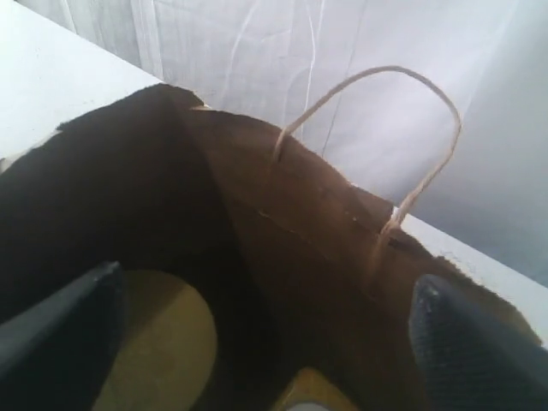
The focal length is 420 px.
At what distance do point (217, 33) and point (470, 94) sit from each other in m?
0.354

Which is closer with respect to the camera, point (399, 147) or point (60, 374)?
point (60, 374)

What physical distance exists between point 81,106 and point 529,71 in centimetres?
54.3

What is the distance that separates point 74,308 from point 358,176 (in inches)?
22.11

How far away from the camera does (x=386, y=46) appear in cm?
48.9

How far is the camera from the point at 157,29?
2.204 ft

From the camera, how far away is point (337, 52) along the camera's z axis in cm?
52.9

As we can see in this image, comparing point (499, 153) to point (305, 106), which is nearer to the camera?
point (499, 153)

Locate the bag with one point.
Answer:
(282, 214)

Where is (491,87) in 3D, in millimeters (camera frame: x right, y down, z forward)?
(228, -103, 444)

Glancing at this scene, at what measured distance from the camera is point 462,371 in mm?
91

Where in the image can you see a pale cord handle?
(458, 128)

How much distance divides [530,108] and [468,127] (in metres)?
0.064

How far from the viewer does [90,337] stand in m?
0.094

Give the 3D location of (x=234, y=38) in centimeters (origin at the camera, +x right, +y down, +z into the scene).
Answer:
(-5.5, -21.2, 60.2)

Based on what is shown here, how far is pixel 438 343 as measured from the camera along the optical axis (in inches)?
3.97

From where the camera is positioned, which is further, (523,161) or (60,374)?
(523,161)

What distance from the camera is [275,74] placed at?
603mm

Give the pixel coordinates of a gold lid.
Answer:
[162, 343]

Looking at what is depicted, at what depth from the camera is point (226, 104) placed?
0.693m
